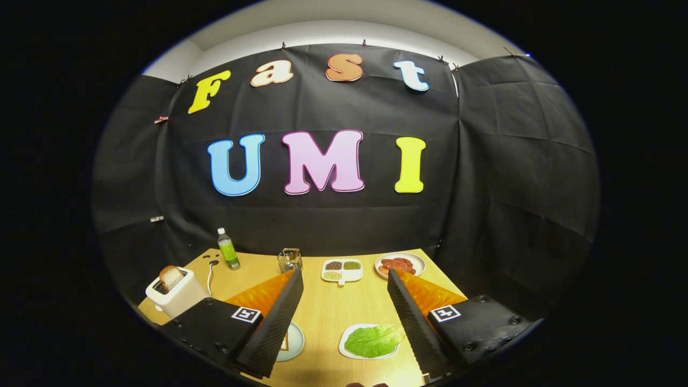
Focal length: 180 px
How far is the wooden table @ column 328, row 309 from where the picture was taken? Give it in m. about 0.433 metres
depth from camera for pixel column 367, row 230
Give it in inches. about 33.8 inches
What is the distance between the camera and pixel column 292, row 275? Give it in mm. about 129 millimetres
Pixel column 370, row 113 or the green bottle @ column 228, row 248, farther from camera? pixel column 370, row 113
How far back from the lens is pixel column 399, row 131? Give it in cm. about 78.3 centimetres
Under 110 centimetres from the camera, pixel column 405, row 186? yes
